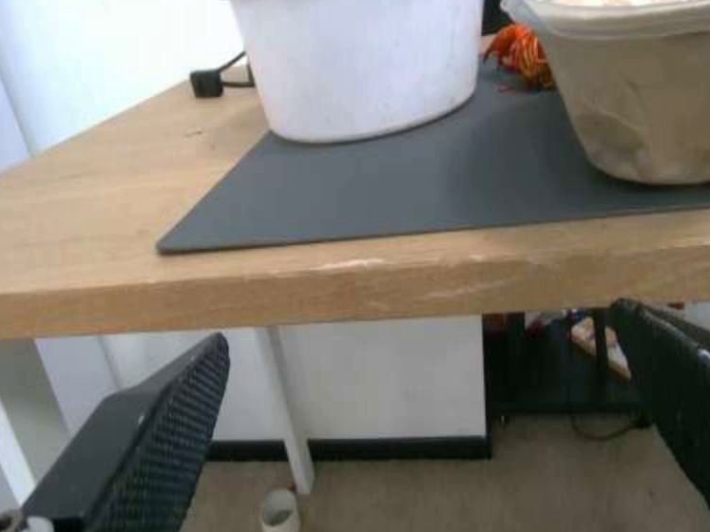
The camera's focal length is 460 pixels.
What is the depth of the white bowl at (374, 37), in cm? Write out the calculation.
True size: about 17.5 cm
Opposite edges: (255, 77), (482, 1)
Apparent size = sqrt((482 - 255)^2 + (77 - 1)^2) = 239 px
Depth = focal length * true size / apparent size = 460 * 17.5 / 239 = 33.7 cm
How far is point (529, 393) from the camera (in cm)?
114.4
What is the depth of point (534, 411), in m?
1.129
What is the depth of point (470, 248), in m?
0.200
